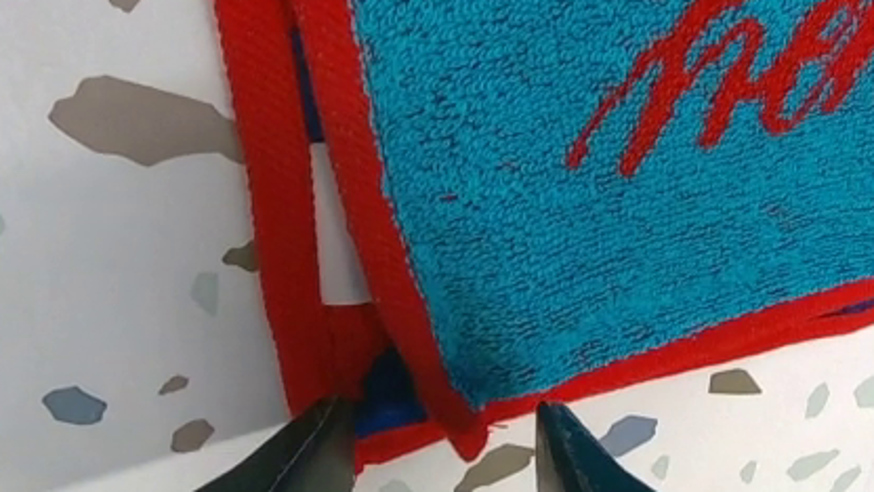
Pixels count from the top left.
Measured against the claw, the towel at pixel (709, 66) lies right.
For the fingertips to be even with the towel at pixel (709, 66), the arm must advance 3.8 centimetres.
